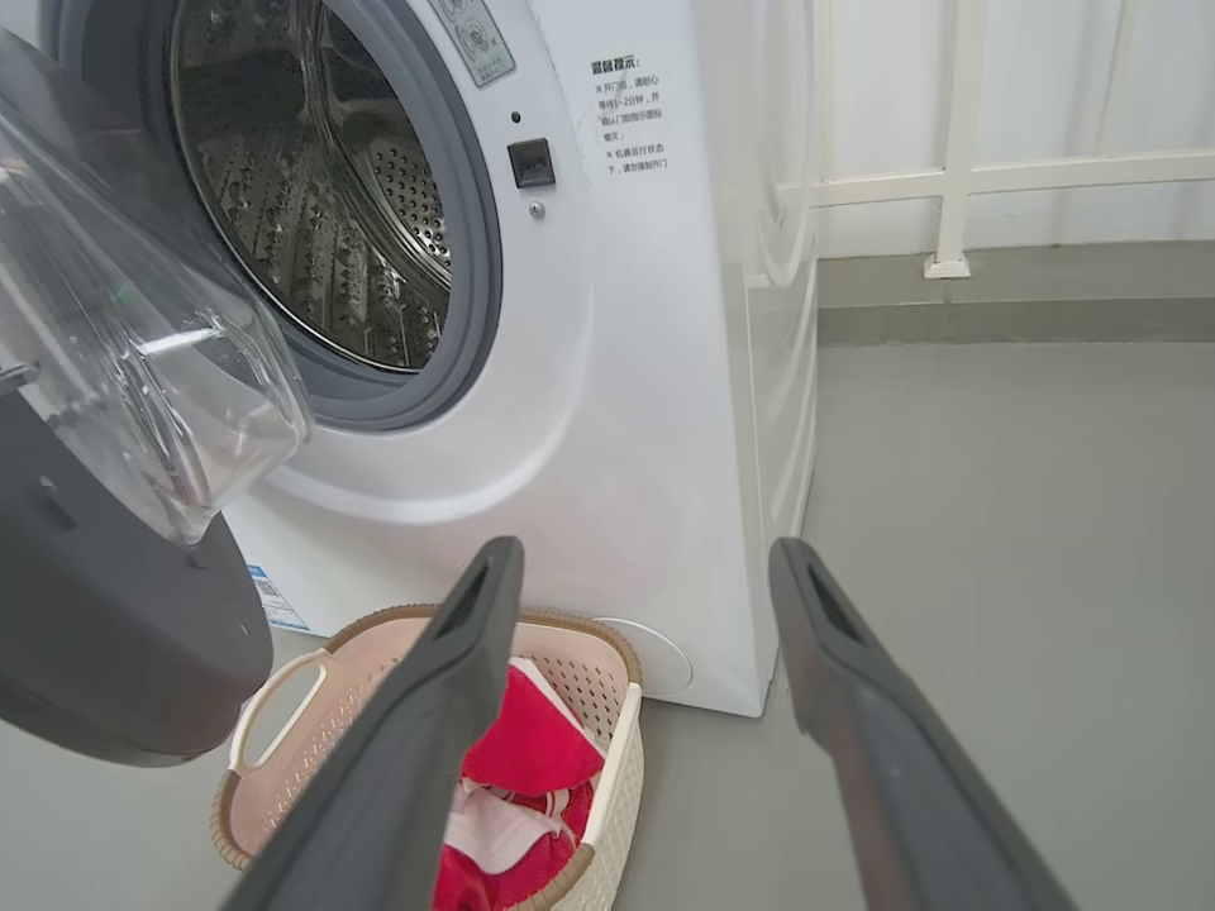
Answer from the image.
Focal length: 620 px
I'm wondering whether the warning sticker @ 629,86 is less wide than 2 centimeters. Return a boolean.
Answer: false
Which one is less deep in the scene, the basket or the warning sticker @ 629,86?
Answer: warning sticker
